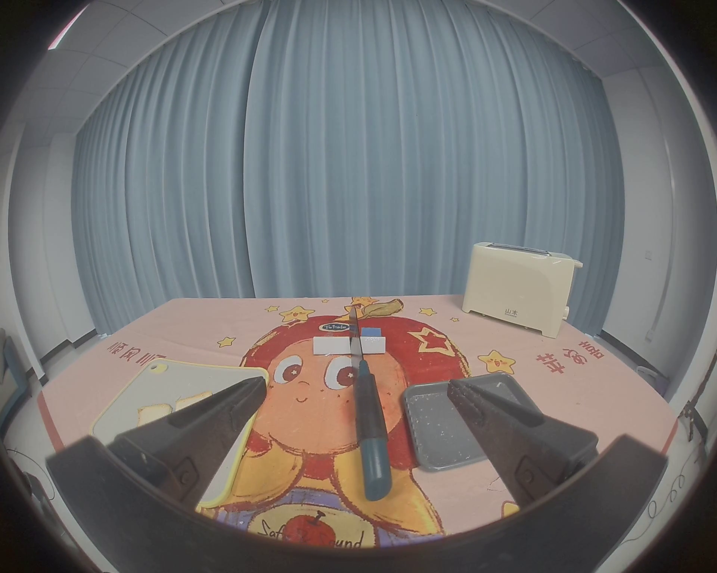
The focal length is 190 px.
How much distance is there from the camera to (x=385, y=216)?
0.916 metres

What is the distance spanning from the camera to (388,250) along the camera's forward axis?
38.07 inches

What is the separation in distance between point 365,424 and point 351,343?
0.161m

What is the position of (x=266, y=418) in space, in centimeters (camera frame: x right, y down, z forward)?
(-10.5, 15.0, 18.3)

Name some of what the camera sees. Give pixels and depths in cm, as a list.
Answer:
- toaster [518,287]: 31.7 cm
- small white block [328,346]: 29.6 cm
- knife [368,426]: 13.1 cm
- shallow grey tray [449,428]: 16.4 cm

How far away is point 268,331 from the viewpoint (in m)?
0.364

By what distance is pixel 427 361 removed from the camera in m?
0.276

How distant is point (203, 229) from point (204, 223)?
0.040m

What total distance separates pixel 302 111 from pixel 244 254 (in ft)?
2.679

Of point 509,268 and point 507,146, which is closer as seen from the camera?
point 509,268

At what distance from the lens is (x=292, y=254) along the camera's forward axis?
976 millimetres

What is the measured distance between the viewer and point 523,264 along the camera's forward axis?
11.92 inches

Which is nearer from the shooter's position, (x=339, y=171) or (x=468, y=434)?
(x=468, y=434)

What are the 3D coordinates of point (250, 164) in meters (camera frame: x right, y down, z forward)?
(-0.542, -0.620, 0.801)

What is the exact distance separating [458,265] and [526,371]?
886 mm

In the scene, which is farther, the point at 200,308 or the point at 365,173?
the point at 365,173

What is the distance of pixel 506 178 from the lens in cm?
81.9

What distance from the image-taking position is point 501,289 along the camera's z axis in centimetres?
34.5
